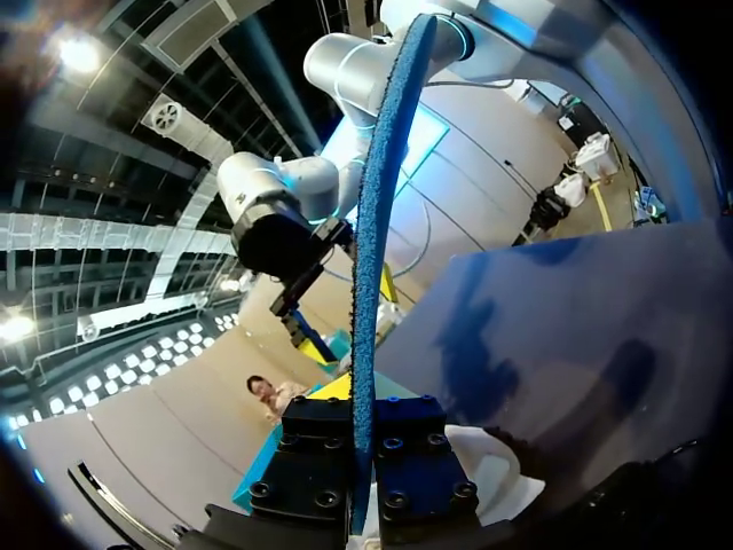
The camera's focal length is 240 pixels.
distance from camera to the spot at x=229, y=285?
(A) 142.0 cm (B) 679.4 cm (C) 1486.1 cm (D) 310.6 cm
B
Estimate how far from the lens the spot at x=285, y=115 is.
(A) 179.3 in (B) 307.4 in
A
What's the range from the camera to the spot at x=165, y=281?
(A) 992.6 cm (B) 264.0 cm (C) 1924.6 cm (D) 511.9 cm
D
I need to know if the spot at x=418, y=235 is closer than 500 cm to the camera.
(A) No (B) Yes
B
